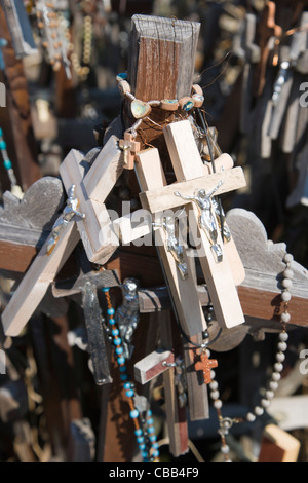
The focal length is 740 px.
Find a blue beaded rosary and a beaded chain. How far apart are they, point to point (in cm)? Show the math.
Blue beaded rosary: pixel (128, 386), depth ≈ 77.8 cm
Beaded chain: pixel (274, 375), depth ≈ 78.4 cm
Offset across the image ≈ 15.5 cm
Depth offset = 78.4 − 77.8 = 0.6 cm
Total distance = √(offset across the image² + depth offset²) = √(15.5² + 0.6²) = 15.5 cm
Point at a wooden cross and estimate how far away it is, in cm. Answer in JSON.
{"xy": [190, 187], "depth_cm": 65.6}
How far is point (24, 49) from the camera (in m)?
0.903
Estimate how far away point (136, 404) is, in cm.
80.5
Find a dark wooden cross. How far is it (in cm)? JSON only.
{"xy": [91, 310], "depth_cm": 74.3}
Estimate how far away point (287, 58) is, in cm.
104.7
